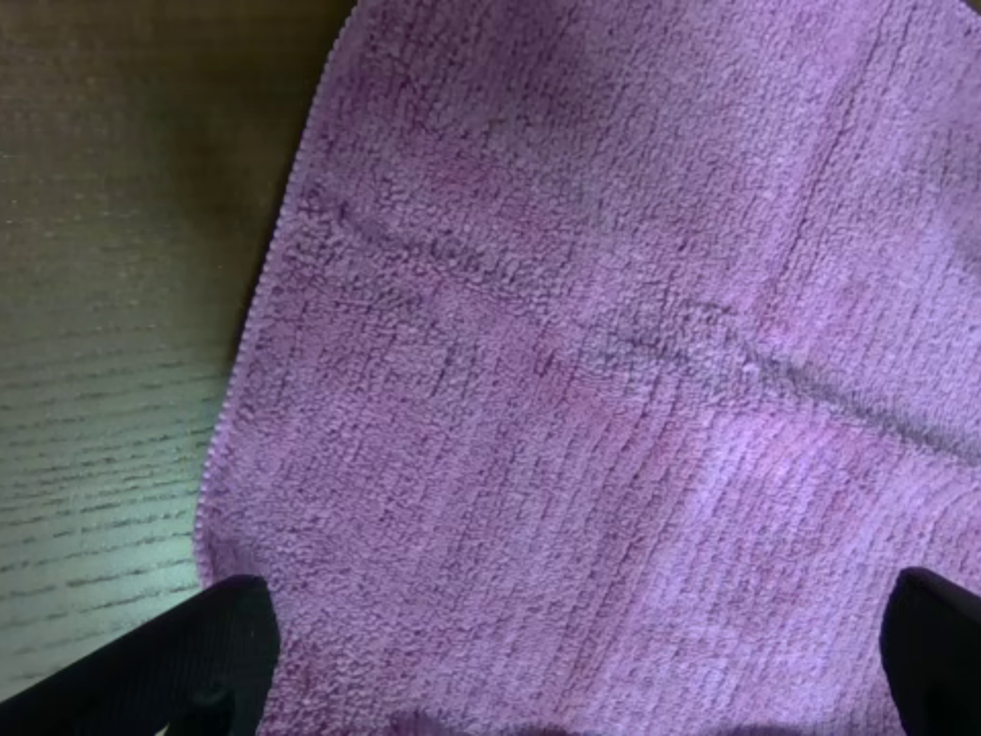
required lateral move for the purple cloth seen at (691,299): right
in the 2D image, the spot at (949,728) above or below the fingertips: below
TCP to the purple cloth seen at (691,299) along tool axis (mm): 119
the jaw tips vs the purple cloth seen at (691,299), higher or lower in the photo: lower
